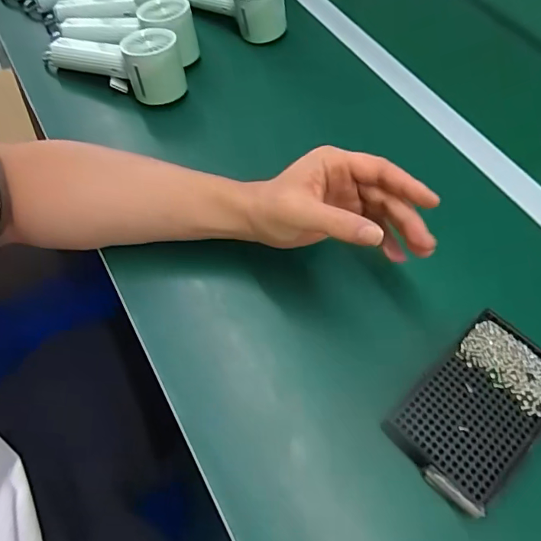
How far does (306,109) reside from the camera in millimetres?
676

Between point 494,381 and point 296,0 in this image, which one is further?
point 296,0

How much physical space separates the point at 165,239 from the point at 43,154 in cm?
12.9

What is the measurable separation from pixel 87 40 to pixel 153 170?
28.5 cm

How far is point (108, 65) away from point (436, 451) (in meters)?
0.535

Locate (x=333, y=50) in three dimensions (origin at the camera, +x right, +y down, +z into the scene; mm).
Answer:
(85, -299, 629)

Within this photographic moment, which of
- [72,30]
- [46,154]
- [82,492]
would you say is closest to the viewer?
[46,154]

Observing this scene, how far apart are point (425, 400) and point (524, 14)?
2.966 ft

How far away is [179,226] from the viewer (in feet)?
1.335

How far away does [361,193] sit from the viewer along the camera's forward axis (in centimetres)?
38.0

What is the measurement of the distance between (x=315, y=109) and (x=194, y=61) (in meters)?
0.186

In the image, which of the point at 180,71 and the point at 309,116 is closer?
the point at 180,71

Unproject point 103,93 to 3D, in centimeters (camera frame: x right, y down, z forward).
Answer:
(-20.3, -21.5, 56.4)

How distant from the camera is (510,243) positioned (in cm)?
50.3

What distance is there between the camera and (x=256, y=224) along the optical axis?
0.372 metres

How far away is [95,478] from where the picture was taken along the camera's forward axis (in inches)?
20.43

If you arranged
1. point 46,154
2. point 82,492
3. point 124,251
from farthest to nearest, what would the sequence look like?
point 82,492, point 124,251, point 46,154

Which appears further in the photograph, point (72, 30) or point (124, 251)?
point (72, 30)

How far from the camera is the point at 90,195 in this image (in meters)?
0.407

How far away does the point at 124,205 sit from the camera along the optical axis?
0.406 meters

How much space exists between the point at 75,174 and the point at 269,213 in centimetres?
18.1

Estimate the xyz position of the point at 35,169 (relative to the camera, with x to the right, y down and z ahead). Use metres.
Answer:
(-0.207, -0.089, 0.409)

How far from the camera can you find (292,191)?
351 millimetres
